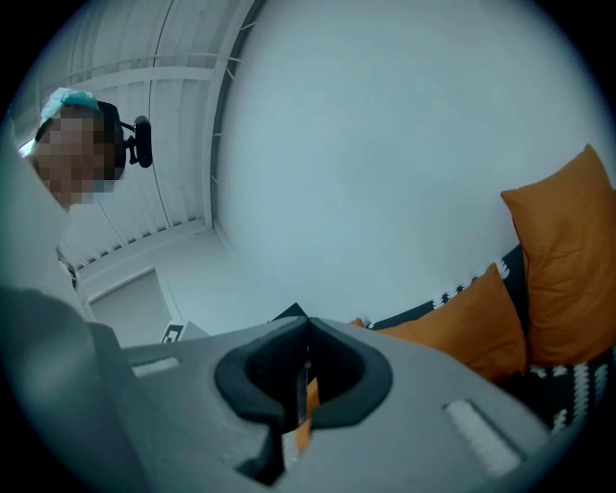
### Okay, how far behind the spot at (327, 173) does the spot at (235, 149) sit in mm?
Approximately 505 millimeters

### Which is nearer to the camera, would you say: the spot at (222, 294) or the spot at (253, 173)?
The spot at (253, 173)

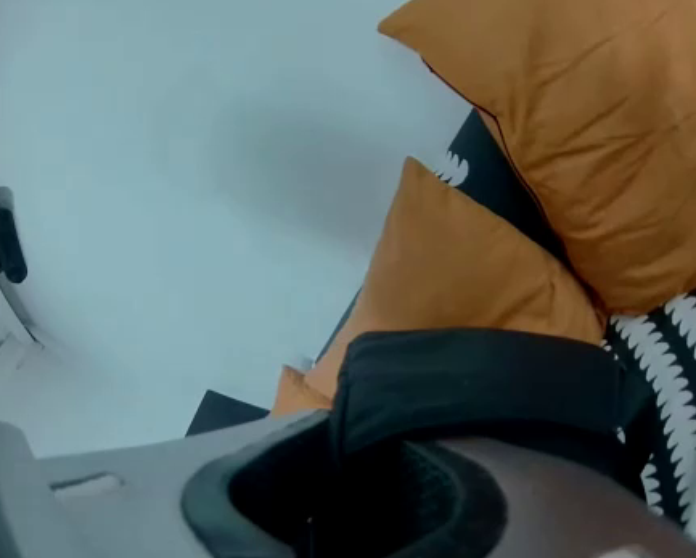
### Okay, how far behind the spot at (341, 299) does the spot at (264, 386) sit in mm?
Approximately 341 millimeters

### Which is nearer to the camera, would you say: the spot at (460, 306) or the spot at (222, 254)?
The spot at (460, 306)

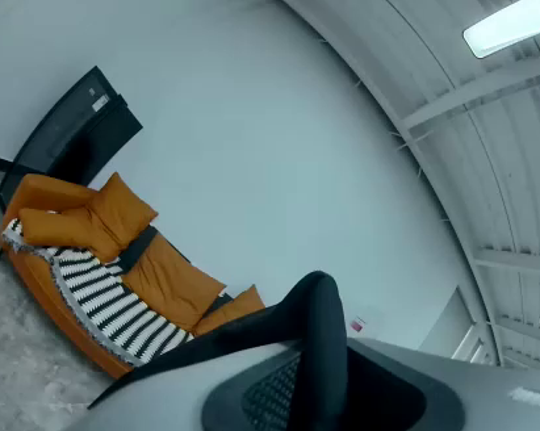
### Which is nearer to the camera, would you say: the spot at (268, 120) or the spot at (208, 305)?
The spot at (208, 305)

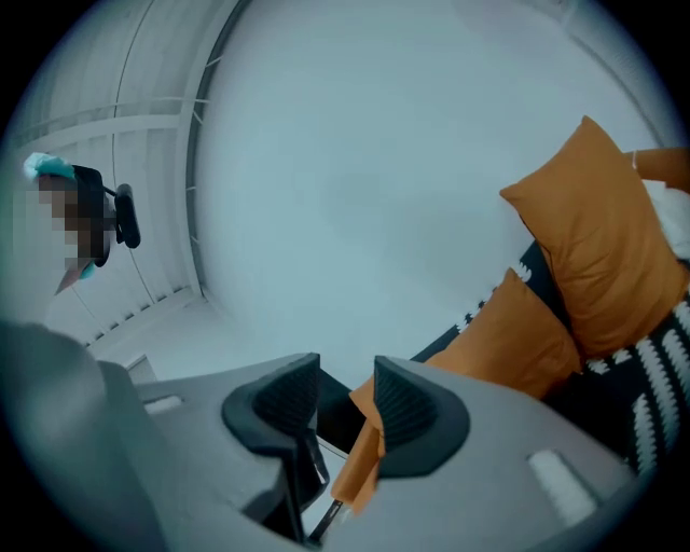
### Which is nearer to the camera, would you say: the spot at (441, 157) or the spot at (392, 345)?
The spot at (441, 157)

